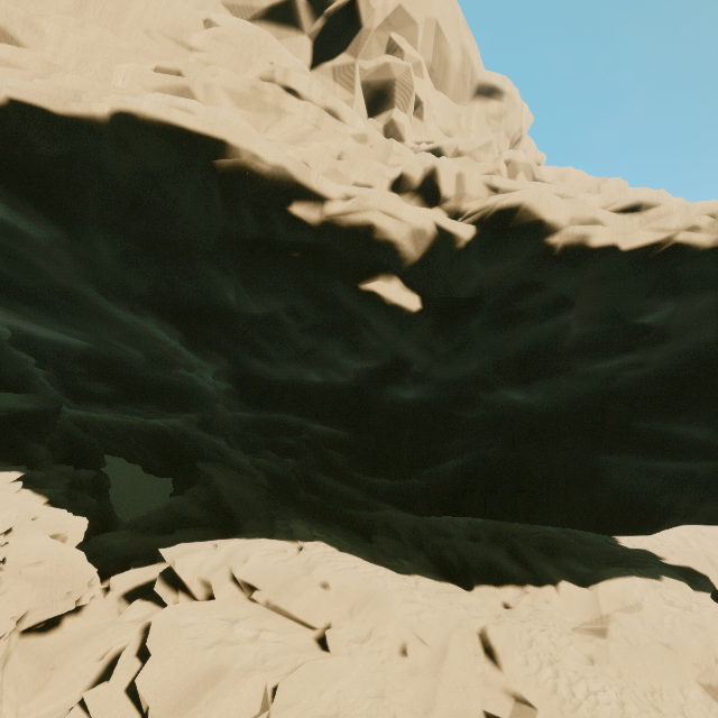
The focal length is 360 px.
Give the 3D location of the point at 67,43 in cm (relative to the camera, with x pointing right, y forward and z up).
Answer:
(-646, 797, 701)

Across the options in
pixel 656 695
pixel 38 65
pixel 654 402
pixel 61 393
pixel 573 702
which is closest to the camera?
pixel 573 702

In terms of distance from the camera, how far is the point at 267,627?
623 cm

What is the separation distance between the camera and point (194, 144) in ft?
19.4

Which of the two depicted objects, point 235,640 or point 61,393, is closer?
point 235,640

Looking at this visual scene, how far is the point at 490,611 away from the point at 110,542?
1050cm

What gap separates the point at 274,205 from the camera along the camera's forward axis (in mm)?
6367

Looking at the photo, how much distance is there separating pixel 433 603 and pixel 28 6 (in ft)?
54.8

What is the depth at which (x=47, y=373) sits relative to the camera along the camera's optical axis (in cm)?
1261

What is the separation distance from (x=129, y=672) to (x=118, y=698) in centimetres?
38

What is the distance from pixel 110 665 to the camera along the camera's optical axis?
593cm

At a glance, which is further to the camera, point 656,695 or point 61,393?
point 61,393

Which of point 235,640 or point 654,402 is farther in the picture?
point 654,402

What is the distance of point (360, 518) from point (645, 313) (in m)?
10.8

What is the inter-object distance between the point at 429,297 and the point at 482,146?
7369 mm

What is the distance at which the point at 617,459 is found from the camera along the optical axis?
10.3 metres

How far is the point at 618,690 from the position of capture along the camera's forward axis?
5676 mm

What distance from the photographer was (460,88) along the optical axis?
23.3 m

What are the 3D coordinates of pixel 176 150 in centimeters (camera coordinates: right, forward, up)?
(-305, 600, 348)

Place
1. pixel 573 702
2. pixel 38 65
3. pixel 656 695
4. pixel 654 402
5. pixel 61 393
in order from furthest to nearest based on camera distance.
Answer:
1. pixel 61 393
2. pixel 654 402
3. pixel 38 65
4. pixel 656 695
5. pixel 573 702

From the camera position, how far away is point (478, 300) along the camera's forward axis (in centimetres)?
768

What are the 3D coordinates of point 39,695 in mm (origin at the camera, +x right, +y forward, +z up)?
(-4942, 5559, -5202)

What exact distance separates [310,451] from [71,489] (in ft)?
24.2
